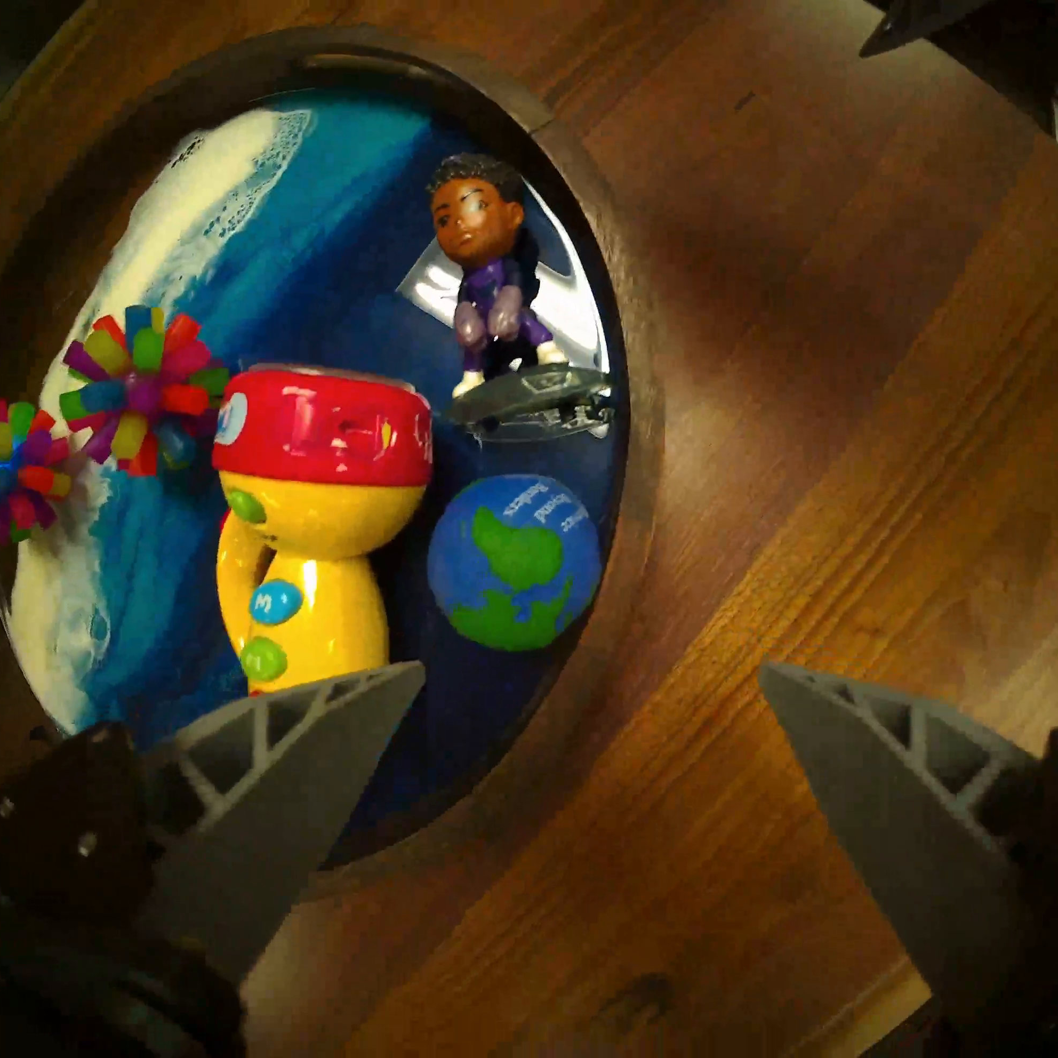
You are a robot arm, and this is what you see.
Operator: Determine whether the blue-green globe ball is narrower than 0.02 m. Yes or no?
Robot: No
